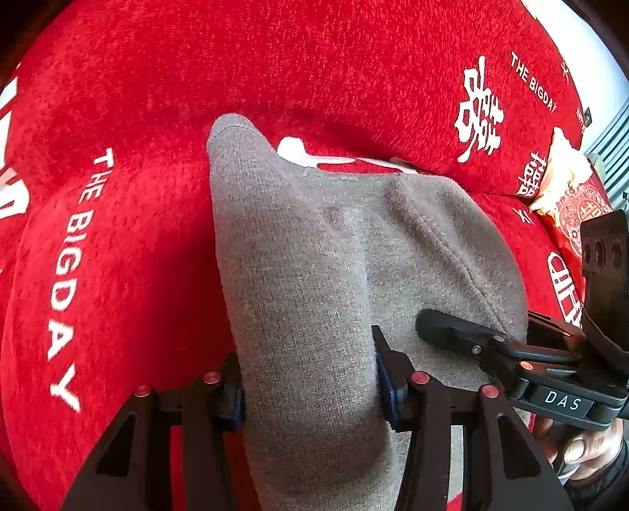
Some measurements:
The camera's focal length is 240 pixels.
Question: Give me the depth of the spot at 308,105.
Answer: ~216 mm

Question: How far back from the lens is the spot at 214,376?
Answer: ~76 mm

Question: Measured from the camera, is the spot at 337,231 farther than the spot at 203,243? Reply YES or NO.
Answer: NO

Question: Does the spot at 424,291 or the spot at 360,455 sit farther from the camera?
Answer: the spot at 424,291

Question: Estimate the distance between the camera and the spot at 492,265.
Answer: ~128 mm

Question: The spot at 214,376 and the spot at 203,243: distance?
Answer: ~128 mm

